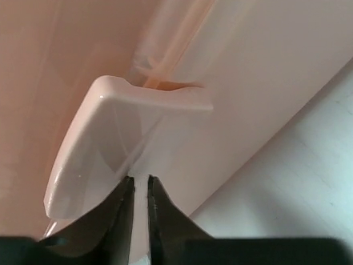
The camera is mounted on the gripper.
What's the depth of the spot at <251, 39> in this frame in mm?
Around 139 mm.
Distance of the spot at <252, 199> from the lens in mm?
Looks like 219 mm.
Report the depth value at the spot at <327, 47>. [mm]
Around 161 mm.
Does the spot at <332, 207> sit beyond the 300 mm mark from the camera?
No.
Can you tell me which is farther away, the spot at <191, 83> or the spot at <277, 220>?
The spot at <277, 220>, it's more distant.
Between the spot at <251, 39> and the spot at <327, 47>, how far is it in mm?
I'd say 48 mm.
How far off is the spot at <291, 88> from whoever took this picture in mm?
That's 177 mm.
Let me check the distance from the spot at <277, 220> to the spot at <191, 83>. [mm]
That's roughly 111 mm.
